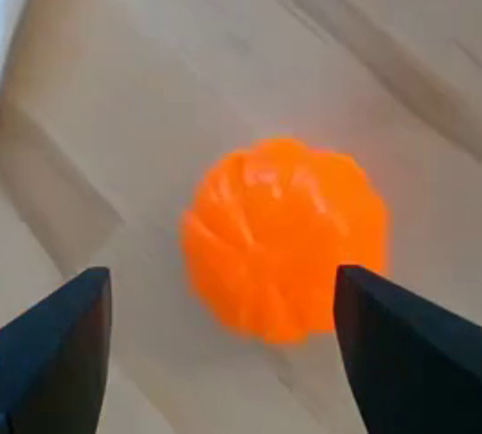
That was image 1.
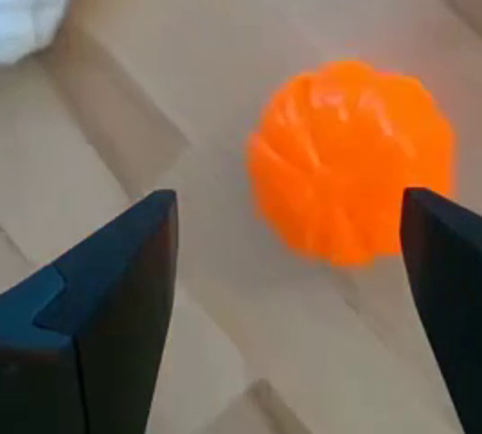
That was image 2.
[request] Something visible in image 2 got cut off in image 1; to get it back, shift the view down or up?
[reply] Down.
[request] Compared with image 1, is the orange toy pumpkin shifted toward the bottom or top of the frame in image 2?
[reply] Top.
